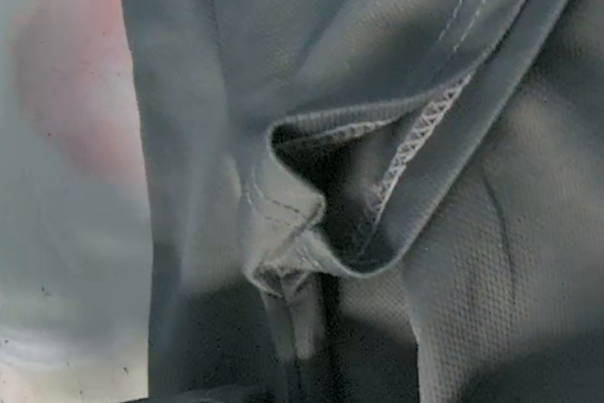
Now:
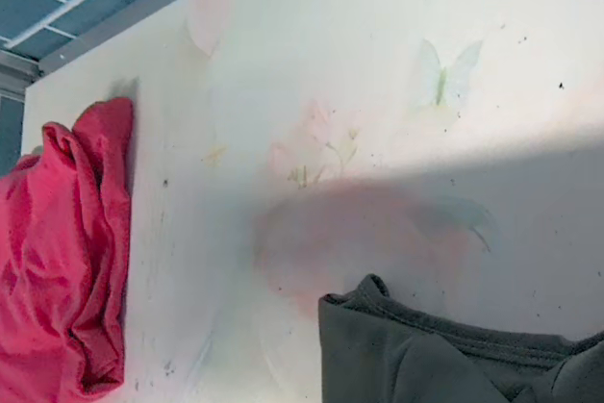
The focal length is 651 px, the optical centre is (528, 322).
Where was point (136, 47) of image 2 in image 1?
out of view
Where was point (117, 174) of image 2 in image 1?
out of view
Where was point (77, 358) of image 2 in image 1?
out of view
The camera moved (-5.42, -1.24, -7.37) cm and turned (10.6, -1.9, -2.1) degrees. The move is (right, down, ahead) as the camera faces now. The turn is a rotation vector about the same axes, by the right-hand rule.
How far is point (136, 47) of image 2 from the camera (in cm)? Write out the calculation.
Match in image 1: out of view, so can't triangulate
Depth ≈ 49.4 cm
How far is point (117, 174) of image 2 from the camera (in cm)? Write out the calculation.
Match in image 1: out of view, so can't triangulate
Depth ≈ 47.2 cm
